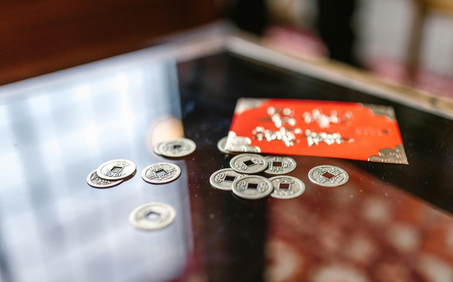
Query: Longest visible extent of the red envelope?
A) 10.9 centimetres B) 23.5 centimetres
Result: A
Query: Longest visible extent of the silver coin @ (x=152, y=216)?
A) 1.1 centimetres B) 11.3 centimetres C) 5.2 centimetres D) 2.4 centimetres
Result: D
Query: i need the depth for the silver coin @ (x=152, y=216)
A) 27.3 centimetres B) 13.0 centimetres
Result: A
Query: Estimate depth: the red envelope.
A) 34.5 centimetres B) 256.5 centimetres C) 67.4 centimetres D) 131.4 centimetres
Result: A
